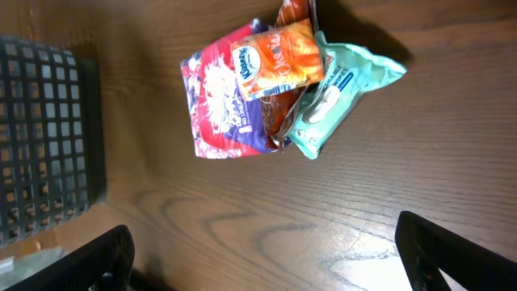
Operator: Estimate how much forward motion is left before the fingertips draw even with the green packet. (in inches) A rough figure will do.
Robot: about 6in
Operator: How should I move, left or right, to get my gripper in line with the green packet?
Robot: right
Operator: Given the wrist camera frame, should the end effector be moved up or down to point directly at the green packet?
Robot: up
